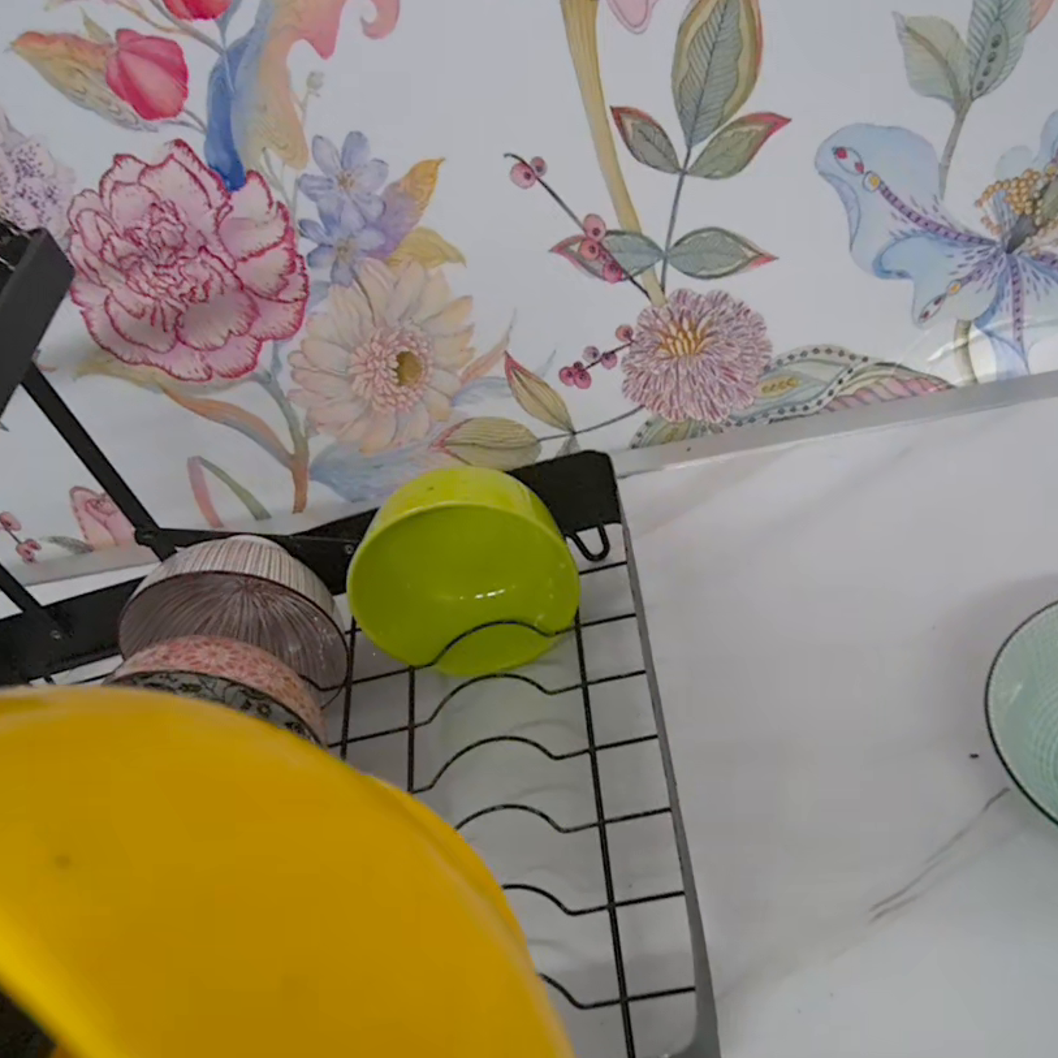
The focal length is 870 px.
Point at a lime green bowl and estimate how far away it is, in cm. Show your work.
Location: (460, 581)
Edges: (412, 481), (503, 670)
Apparent size = √((503 - 412)² + (670 - 481)²) = 210 px
Real size ≈ 10.5 cm
Distance = focal length × real size / apparent size = 870 × 10.5 / 210 = 43.5 cm
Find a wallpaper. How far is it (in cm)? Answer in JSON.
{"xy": [486, 185], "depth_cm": 47.6}
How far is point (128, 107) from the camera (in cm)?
45.6
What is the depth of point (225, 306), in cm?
53.7
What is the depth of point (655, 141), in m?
0.454
